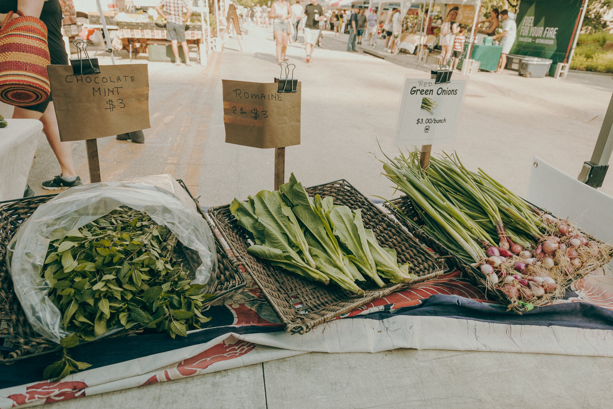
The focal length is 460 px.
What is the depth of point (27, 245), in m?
0.77
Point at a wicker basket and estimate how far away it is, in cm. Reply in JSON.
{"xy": [315, 294], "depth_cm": 91.2}
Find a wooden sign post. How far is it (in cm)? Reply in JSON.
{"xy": [98, 101], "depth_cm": 100.0}
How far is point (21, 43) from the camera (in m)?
1.08
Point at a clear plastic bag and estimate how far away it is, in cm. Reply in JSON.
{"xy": [87, 211], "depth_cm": 82.3}
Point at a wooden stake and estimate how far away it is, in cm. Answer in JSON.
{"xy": [93, 160], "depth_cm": 108.4}
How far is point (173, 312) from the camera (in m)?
0.78
